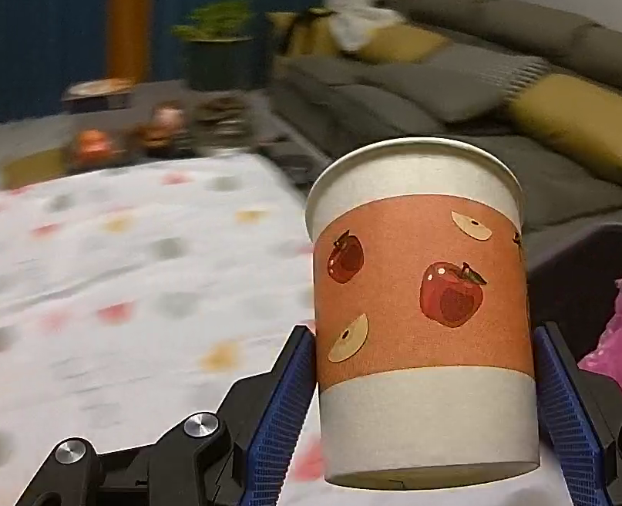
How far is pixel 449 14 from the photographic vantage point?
2.263 metres

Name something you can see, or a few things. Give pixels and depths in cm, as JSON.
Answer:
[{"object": "paper cup", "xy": [419, 314], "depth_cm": 9.7}]

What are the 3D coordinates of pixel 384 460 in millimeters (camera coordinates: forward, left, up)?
(88, -13, -42)

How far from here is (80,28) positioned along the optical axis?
98.76 inches

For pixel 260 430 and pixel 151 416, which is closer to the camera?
pixel 260 430

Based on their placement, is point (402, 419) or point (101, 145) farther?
point (101, 145)

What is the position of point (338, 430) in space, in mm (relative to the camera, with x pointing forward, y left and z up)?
(99, -5, -39)

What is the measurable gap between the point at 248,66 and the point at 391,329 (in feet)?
11.035

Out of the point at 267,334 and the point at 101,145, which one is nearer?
the point at 267,334

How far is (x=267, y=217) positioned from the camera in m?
0.482

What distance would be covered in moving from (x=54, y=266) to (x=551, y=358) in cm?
41.6

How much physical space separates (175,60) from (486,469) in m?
3.263

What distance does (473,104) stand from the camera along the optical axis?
1.656 m

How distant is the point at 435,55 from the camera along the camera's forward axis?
2.083m

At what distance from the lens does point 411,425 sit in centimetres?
8.8

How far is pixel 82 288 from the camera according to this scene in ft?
1.205

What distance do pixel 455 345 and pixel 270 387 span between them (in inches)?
1.55

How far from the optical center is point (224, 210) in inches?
19.24
